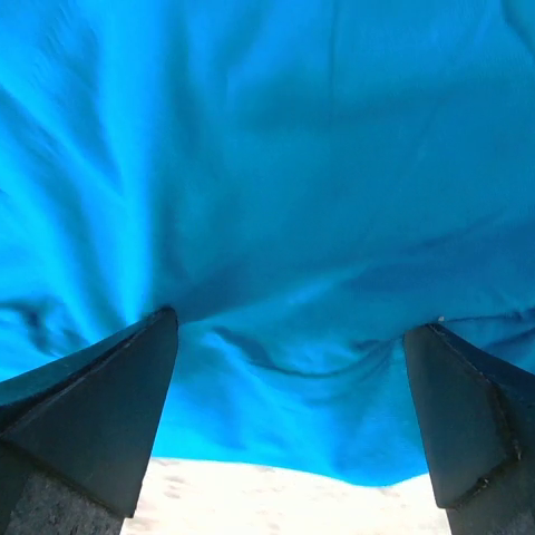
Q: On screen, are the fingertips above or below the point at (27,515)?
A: In the photo, the fingertips are above the point at (27,515).
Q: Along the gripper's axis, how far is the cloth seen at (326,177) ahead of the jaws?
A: About 0.016 meters along the axis.
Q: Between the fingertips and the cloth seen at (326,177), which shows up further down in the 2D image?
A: The fingertips are further down in the 2D image.
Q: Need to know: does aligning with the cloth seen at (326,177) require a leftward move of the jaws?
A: No.
